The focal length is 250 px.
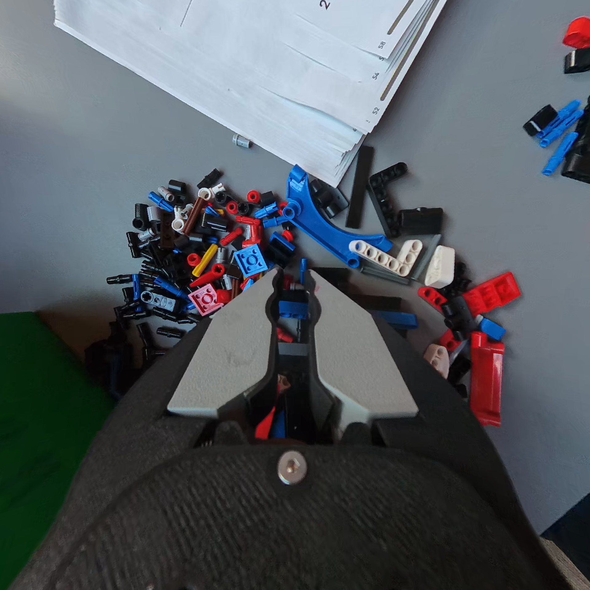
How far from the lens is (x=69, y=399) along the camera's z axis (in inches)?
5.61

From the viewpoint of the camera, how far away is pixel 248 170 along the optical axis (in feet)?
0.50

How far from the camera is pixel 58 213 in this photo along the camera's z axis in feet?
0.52

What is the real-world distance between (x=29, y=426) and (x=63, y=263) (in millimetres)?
97

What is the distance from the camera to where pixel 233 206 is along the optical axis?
0.502 ft

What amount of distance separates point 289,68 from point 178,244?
0.12 metres

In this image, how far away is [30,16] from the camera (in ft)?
0.48

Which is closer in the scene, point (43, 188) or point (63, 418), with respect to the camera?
point (63, 418)

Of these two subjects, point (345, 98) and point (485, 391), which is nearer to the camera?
point (345, 98)

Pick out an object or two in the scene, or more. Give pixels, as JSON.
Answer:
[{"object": "thin blue pin", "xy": [303, 266]}]

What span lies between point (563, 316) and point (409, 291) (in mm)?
100

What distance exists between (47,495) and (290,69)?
0.24m

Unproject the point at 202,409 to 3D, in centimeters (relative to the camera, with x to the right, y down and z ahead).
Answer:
(-2.4, 3.0, 6.4)

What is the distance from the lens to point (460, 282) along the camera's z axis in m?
0.15

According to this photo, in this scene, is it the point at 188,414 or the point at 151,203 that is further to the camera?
the point at 151,203

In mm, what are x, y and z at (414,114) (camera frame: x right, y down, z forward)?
(71, -108, 148)

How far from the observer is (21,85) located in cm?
15.0

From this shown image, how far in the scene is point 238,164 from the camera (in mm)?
153
